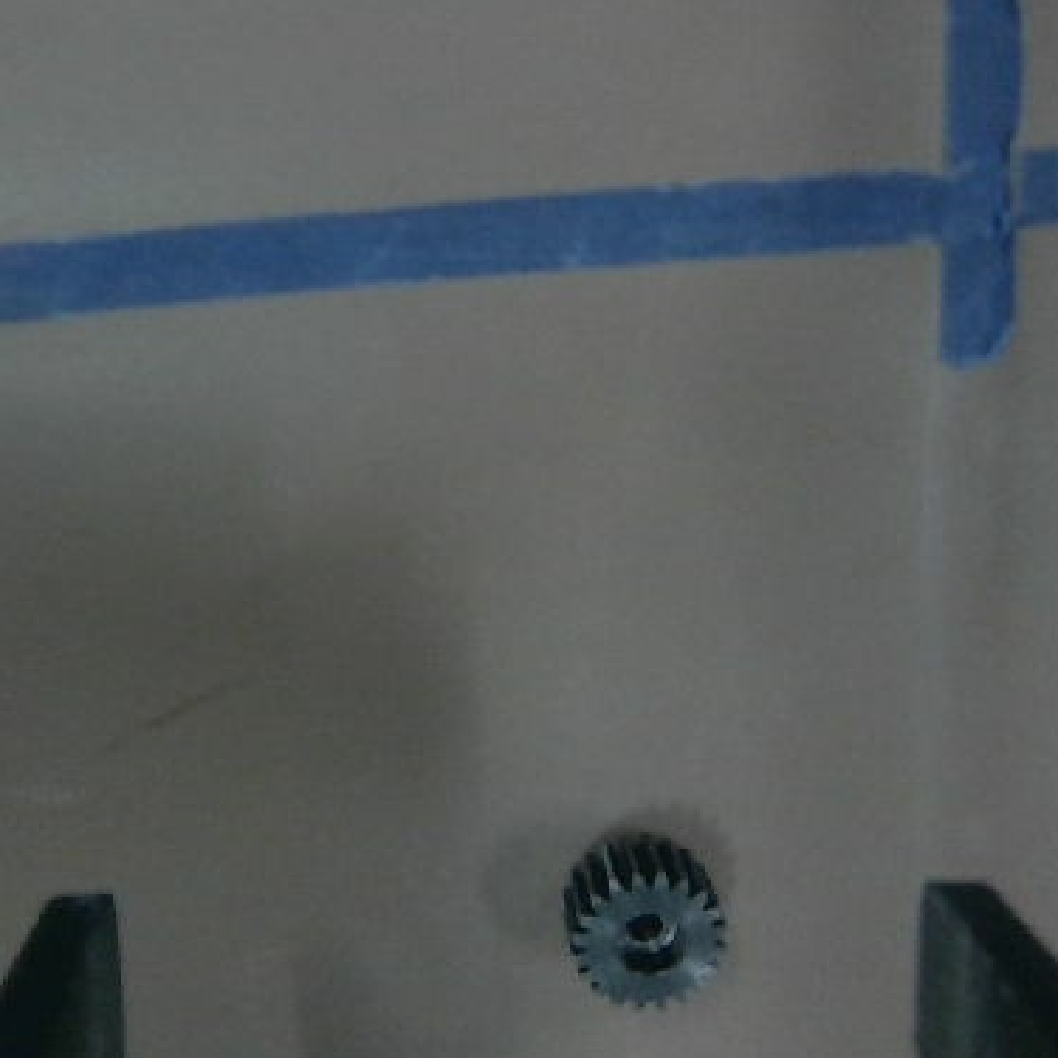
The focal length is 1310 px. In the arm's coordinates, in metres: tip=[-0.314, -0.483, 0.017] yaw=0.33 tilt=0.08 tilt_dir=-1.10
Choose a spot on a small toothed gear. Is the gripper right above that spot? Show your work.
Small toothed gear: pixel (641, 909)
Spot straight below the gripper: (494, 812)
Gap right in the picture: about 0.020 m
Gap up in the picture: about -0.011 m
Picture right, in the arm's axes = (cos(yaw), sin(yaw)) = (cos(0.33), sin(0.33)) = (0.946, 0.324)
Picture up, in the arm's axes = (-sin(yaw), cos(yaw)) = (-0.324, 0.946)
Move = gap right * picture right + gap up * picture up = 0.020 * (0.946, 0.324) + (-0.011) * (-0.324, 0.946) = (0.022, -0.004) m
Target = tip + move = (-0.314, -0.483) + (0.022, -0.004) = (-0.292, -0.487) m
Length of the move = sqrt(0.022^2 + (-0.004)^2) = 0.022 m
Lined up (within 0.02 m)? 0.022 >= 0.02, so no
